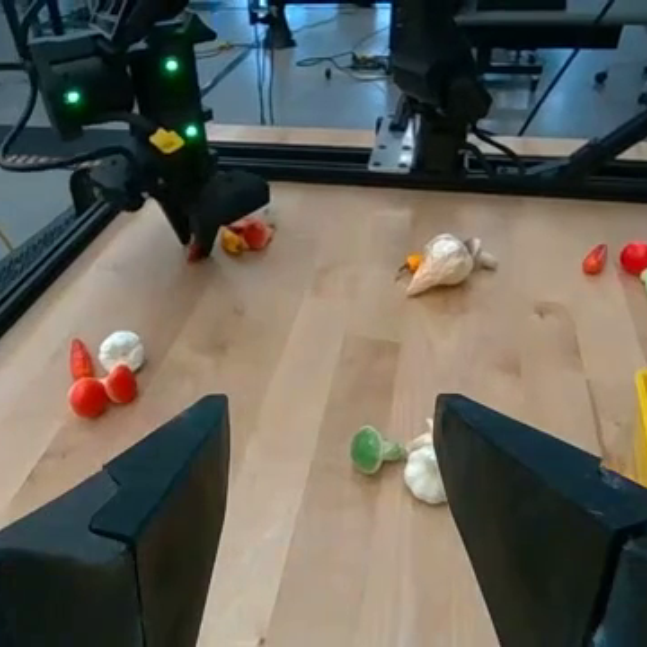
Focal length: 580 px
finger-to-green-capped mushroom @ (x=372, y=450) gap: 27.7 centimetres.
